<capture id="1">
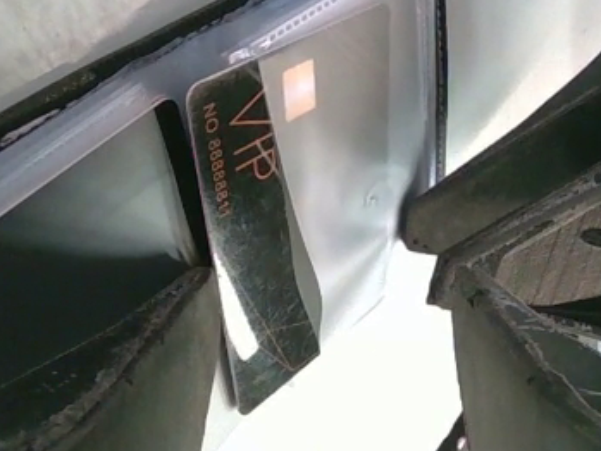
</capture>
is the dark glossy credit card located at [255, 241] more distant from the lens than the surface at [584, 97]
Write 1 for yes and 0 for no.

0

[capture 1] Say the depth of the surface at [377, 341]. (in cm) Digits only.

24.2

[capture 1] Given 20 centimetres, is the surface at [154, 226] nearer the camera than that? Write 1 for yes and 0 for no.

1

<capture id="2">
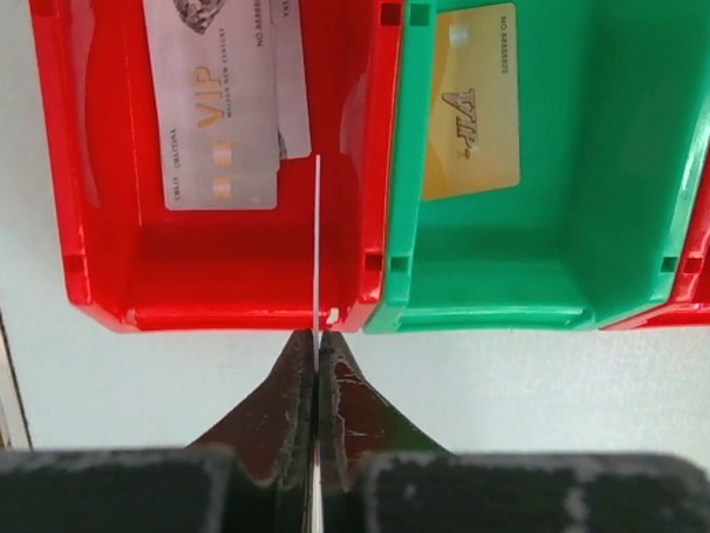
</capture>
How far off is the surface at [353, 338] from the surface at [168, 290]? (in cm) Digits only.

11.0

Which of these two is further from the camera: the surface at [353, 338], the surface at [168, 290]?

surface at [353, 338]

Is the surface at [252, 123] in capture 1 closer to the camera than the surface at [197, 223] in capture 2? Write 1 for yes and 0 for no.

1

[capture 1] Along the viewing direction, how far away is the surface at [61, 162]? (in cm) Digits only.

12.0

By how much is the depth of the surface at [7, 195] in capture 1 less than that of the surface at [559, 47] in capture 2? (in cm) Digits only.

16.8

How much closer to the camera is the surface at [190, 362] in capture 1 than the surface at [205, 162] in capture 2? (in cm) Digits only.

15.7

